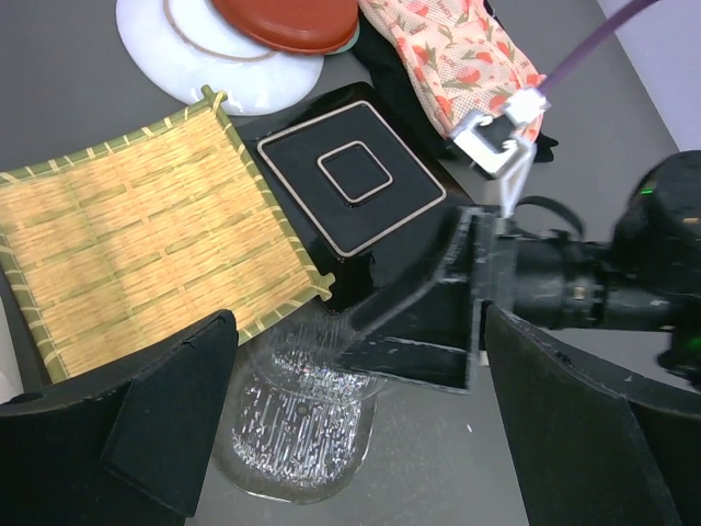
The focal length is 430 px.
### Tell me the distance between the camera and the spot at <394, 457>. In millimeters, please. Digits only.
387

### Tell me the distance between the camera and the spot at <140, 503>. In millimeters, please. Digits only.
86

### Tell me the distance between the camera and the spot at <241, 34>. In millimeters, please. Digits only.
433

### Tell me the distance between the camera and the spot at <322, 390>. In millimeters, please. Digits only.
381

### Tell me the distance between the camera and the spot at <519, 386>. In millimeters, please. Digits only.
116

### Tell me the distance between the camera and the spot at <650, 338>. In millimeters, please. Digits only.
541

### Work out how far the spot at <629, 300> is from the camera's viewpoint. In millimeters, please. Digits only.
249

